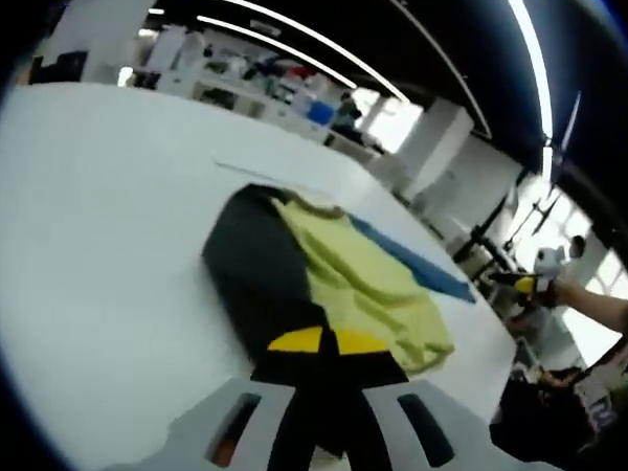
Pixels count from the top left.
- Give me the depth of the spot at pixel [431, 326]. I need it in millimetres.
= 246
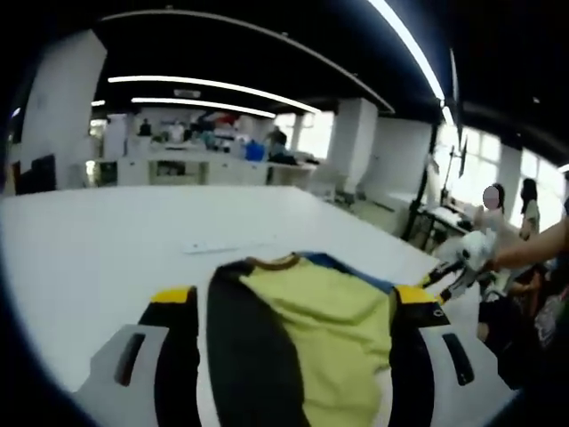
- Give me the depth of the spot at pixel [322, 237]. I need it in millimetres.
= 591
